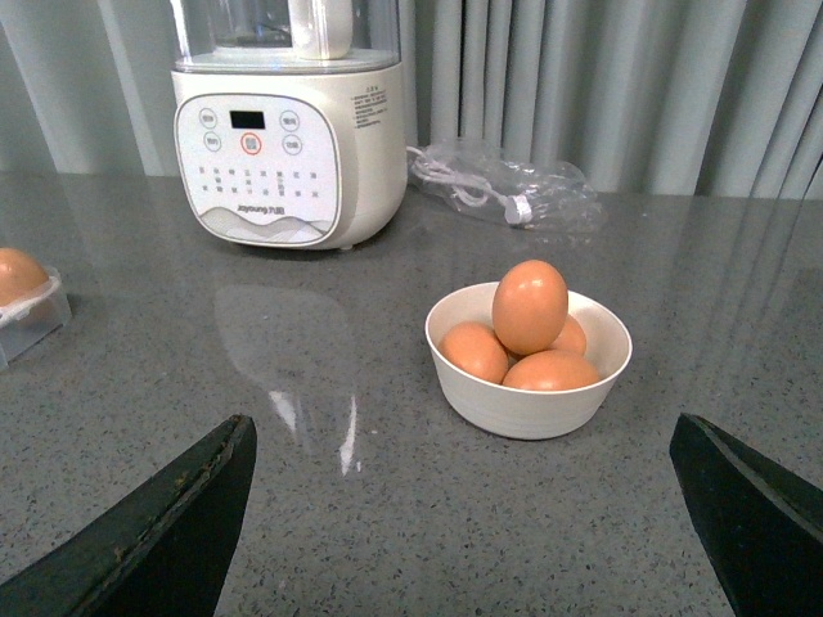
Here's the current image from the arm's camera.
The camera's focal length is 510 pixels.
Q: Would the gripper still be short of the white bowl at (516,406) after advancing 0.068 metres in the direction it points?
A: yep
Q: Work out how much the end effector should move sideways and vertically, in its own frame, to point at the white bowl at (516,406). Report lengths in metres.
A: The in-plane displacement from the gripper axis to the white bowl at (516,406) amounts to 0.045 metres right and 0.102 metres down.
